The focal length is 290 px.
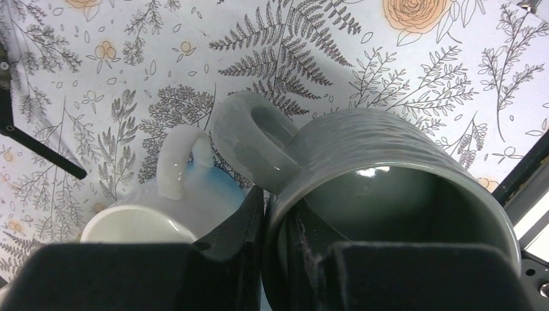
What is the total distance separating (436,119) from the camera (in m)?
0.20

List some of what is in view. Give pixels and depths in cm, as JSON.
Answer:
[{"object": "white cup", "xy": [134, 227], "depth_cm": 16.5}, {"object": "grey cup", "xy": [366, 167], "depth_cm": 9.5}]

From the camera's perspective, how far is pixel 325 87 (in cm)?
20.9

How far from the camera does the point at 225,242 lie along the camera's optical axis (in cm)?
7.8

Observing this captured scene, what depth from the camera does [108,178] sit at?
26.3 cm

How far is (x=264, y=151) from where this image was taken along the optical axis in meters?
0.11

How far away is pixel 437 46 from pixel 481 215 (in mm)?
128

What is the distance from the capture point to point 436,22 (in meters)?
0.18

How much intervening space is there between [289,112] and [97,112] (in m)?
0.16

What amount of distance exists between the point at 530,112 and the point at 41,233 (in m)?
0.44

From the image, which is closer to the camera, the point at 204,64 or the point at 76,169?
the point at 204,64

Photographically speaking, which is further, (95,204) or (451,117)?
(95,204)

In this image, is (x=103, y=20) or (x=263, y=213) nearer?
(x=263, y=213)

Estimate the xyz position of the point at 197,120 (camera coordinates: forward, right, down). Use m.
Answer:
(0.232, -0.061, -0.028)

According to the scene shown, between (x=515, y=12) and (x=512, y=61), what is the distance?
2.9 cm

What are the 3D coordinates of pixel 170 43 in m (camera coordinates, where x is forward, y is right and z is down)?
(0.218, -0.078, -0.084)

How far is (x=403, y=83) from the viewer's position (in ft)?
0.65

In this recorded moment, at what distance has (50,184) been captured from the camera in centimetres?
27.6
